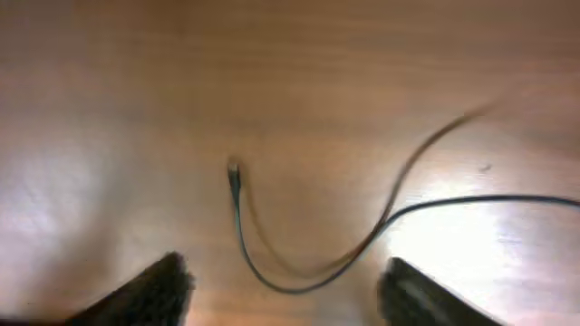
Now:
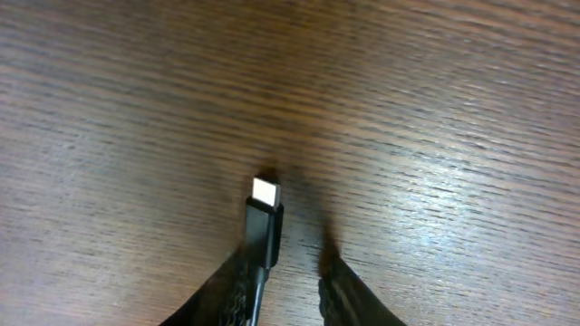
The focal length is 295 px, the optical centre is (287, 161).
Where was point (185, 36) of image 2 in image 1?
[204, 121]
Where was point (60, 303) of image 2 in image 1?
[167, 229]
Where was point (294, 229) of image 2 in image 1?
[246, 175]
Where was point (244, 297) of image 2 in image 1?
on the gripper
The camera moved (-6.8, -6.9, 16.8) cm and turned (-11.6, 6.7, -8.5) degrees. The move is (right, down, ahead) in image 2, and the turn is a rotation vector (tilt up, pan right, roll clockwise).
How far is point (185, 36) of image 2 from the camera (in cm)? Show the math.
Same point in image 1: (204, 121)
Lens distortion: small
Corrected for the turn = (204, 121) rotated by (11.6, -6.7, 8.5) degrees = (172, 39)
Parallax in x = 172 − 185 = -13 px
Pixels from centre = 172 − 287 = -115 px
Depth = (focal length × move right − pixels from centre × move ahead) ÷ parallax = (295 × (-6.8) − (-115) × 16.8) ÷ (-13) = (-2006 − (-1932)) ÷ (-13) = -74 ÷ (-13) = 5.7 cm
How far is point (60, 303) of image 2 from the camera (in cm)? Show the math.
Same point in image 1: (167, 229)
Lens distortion: small
Corrected for the turn = (167, 229) rotated by (11.6, -6.7, 8.5) degrees = (123, 149)
Parallax in y = 149 − 303 = -154 px
Pixels from centre = 149 − 161 = -12 px
Depth = (focal length × move down − pixels from centre × move ahead) ÷ parallax = (295 × (-6.9) − (-12) × 16.8) ÷ (-154) = (-2035.5 − (-201.6)) ÷ (-154) = -1833.9 ÷ (-154) = 11.9 cm
